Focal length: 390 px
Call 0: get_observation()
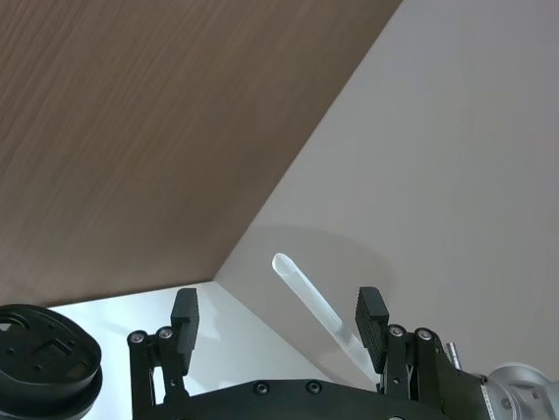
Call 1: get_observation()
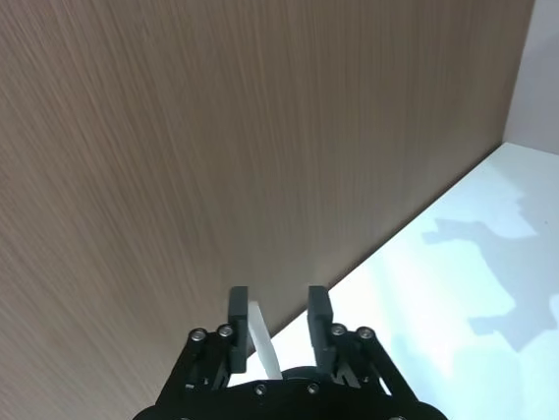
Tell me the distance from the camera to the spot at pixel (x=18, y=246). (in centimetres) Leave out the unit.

22.0

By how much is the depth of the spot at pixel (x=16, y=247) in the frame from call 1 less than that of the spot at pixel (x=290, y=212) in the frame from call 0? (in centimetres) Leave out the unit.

58.4

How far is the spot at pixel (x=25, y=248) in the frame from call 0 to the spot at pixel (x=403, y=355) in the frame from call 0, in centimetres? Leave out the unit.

35.1

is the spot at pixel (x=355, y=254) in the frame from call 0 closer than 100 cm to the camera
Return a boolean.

True

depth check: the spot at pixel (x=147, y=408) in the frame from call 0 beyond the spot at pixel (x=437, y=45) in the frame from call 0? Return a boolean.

False

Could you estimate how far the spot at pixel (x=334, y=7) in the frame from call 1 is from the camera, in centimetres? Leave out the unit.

31.6

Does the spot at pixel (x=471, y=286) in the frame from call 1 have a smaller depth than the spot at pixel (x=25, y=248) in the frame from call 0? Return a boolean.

False

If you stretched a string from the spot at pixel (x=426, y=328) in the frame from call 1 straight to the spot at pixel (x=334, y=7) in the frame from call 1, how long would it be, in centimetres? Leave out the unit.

32.8

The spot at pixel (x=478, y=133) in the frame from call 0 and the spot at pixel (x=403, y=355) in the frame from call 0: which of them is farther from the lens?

spot at pixel (x=478, y=133) in the frame from call 0

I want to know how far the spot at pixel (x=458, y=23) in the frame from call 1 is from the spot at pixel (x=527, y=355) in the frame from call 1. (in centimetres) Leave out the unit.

36.2

